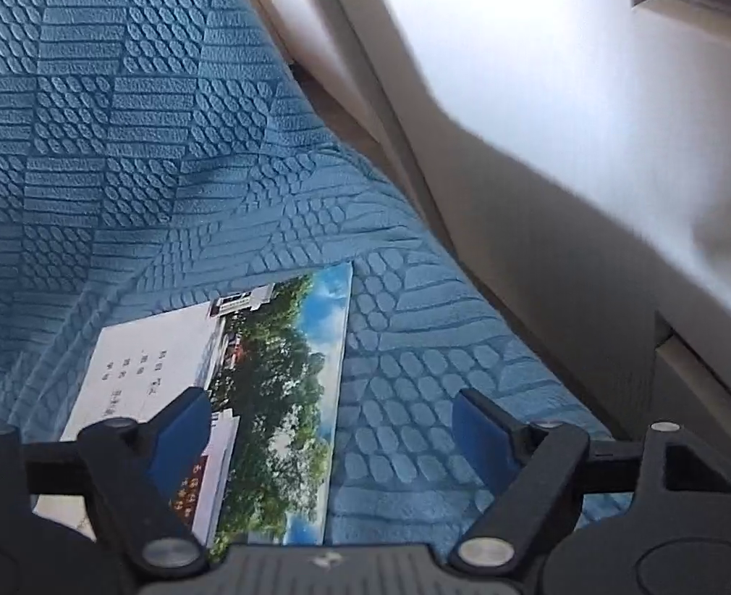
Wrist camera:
Taking the spot at (475, 535) as the closer one, how much farther is the spot at (30, 64)? Measure in inches.
8.7 inches.
Of the two, the spot at (231, 504) and the spot at (134, 317), which is closest to the camera?
The spot at (231, 504).
What distance is the spot at (685, 13) from the camera at? Measure in inches.
5.4 inches.
